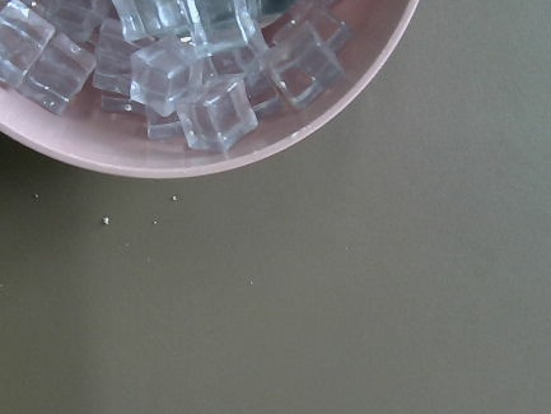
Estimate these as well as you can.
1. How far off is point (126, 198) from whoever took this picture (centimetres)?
That's 30.3 cm.
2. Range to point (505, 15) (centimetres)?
That's 31.9 cm.
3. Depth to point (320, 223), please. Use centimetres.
It's about 32.0 cm away.
